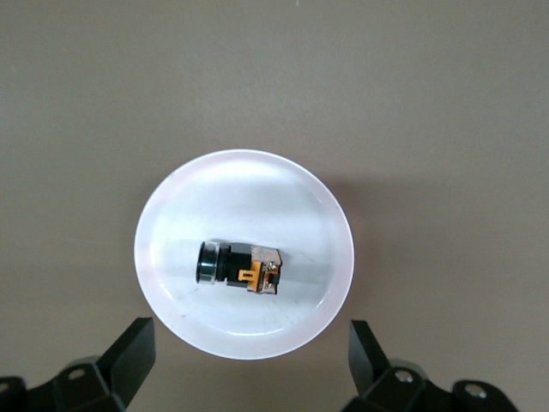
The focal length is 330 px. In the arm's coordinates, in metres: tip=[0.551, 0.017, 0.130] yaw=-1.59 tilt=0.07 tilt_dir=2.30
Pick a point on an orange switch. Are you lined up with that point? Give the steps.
Orange switch: pixel (240, 266)
Going straight down, the gripper lands at: (267, 262)
Gap right in the image ~ -0.022 m
Gap up in the image ~ -0.002 m
Image right, in the arm's axes = (cos(yaw), sin(yaw)) = (cos(-1.59), sin(-1.59)) = (-0.019, -1.000)
Image up, in the arm's axes = (-sin(yaw), cos(yaw)) = (1.000, -0.019)
Move = gap right * image right + gap up * image up = -0.022 * (-0.019, -1.000) + (-0.002) * (1.000, -0.019) = (-0.002, 0.022) m
Goal = tip + move = (0.551, 0.017) + (-0.002, 0.022) = (0.549, 0.039) m
Distance to move = sqrt((-0.002)**2 + 0.022**2) = 0.022 m
Lined up (within 0.02 m)? 0.022 >= 0.02, so no
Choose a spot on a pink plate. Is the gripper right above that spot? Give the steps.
Pink plate: pixel (171, 232)
Going straight down, the gripper lands at: (267, 262)
Gap right in the image ~ -0.086 m
Gap up in the image ~ 0.017 m
Image right, in the arm's axes = (cos(yaw), sin(yaw)) = (cos(-1.59), sin(-1.59)) = (-0.019, -1.000)
Image up, in the arm's axes = (-sin(yaw), cos(yaw)) = (1.000, -0.019)
Move = gap right * image right + gap up * image up = -0.086 * (-0.019, -1.000) + 0.017 * (1.000, -0.019) = (0.019, 0.086) m
Goal = tip + move = (0.551, 0.017) + (0.019, 0.086) = (0.570, 0.103) m
Distance to move = sqrt(0.019**2 + 0.086**2) = 0.088 m
Lined up (within 0.02 m)? 0.088 >= 0.02, so no
